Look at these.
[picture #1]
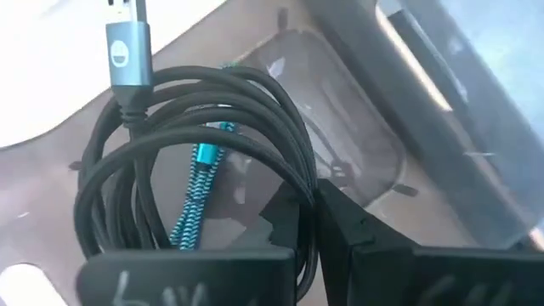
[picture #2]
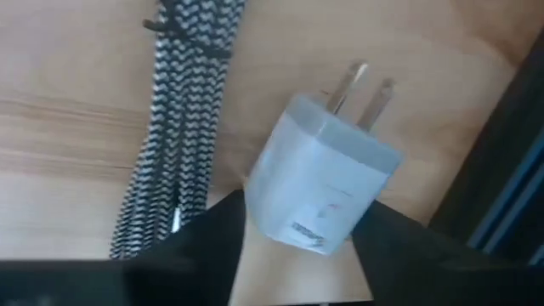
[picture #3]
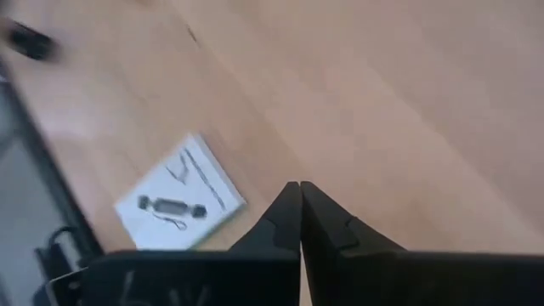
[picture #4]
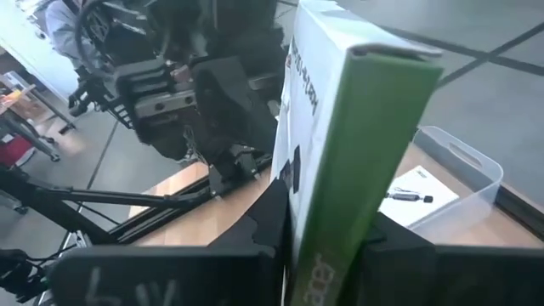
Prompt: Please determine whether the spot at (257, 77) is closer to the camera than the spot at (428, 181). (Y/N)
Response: Y

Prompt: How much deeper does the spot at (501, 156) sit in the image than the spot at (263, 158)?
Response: Looks like 0.726 metres.

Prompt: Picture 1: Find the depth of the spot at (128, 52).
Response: About 0.078 metres.

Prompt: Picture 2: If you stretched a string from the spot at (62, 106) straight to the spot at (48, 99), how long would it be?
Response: Straight line: 0.003 metres.

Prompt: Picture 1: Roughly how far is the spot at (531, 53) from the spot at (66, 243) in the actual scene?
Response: It comes to 0.315 metres.

